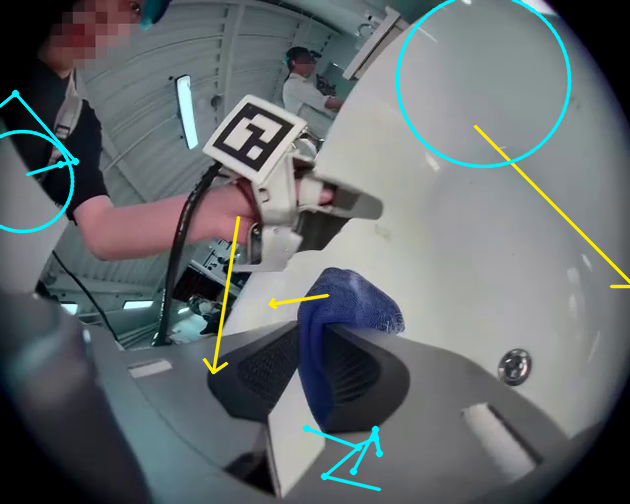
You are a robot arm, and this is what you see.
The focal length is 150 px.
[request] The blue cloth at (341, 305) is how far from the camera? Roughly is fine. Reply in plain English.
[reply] The blue cloth at (341, 305) sits 102 mm from the camera.
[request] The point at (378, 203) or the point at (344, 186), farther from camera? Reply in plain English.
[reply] Between the point at (378, 203) and the point at (344, 186), the greater distance from the camera belongs to the point at (378, 203).
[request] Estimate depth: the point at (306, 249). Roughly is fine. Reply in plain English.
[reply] Looking through the camera, the point at (306, 249) is about 201 mm away.
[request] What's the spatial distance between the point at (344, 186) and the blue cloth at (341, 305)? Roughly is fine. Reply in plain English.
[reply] In the real scene, the point at (344, 186) and the blue cloth at (341, 305) are separated by 110 mm, point to point.
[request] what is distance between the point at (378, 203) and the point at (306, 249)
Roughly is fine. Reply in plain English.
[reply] The estimated distance from the point at (306, 249) to the point at (378, 203) is 109 mm.
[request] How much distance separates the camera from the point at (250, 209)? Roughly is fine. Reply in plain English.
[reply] The camera is separated from the point at (250, 209) by 136 mm.
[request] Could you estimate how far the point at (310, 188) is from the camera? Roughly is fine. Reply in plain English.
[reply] The depth of the point at (310, 188) is 138 mm.
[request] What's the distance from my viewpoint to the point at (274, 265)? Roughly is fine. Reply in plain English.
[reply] The distance from the camera to the point at (274, 265) is 152 mm.
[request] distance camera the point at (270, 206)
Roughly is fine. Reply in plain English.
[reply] The estimated depth of the point at (270, 206) from the camera is 125 mm.
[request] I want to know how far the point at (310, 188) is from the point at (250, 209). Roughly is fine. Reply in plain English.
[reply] The straight-line distance between the point at (310, 188) and the point at (250, 209) is 62 mm.
